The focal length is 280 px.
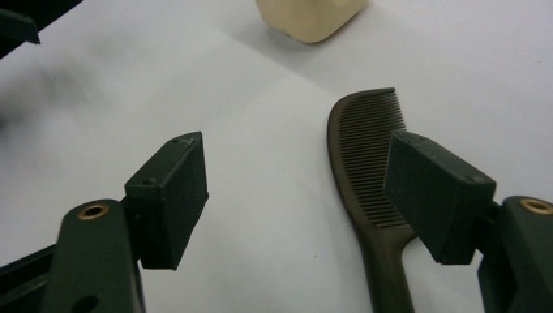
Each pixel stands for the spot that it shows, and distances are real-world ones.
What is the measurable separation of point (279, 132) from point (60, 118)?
0.25 metres

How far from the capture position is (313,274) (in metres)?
0.16

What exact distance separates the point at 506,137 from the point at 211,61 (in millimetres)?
241

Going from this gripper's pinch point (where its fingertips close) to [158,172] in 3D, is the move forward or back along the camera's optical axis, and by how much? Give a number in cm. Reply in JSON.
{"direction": "back", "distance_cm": 3.8}

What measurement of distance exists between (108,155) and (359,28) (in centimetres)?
24.7

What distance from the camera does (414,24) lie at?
229mm

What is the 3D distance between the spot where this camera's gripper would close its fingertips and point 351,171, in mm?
71

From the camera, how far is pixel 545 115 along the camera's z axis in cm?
16.5

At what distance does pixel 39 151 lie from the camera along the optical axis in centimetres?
28.3

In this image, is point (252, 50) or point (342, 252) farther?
point (252, 50)

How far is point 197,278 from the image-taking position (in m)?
0.17

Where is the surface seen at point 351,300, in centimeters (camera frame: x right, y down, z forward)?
(3.9, 7.4, 14.5)

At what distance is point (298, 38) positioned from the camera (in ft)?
0.80

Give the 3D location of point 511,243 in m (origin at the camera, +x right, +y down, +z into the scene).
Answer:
(0.051, 0.019, 0.061)

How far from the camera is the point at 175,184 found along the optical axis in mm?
76

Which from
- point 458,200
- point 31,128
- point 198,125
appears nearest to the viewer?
point 458,200

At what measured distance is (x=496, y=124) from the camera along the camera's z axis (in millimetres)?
170

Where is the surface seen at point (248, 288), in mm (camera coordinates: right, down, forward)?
(-16, 76, 162)

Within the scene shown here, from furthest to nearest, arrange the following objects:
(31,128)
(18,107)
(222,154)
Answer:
1. (18,107)
2. (31,128)
3. (222,154)

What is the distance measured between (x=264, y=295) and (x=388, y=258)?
0.07 m

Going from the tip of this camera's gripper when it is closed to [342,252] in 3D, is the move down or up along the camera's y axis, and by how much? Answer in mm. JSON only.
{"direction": "down", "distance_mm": 47}

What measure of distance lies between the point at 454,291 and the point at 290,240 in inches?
3.38

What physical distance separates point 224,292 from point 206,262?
2.2cm

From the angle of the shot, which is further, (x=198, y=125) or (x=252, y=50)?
(x=252, y=50)

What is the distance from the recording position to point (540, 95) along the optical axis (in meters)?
0.17

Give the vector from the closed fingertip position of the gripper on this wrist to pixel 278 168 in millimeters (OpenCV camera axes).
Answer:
(-7, 2, 84)

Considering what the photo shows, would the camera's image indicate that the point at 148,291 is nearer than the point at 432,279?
No
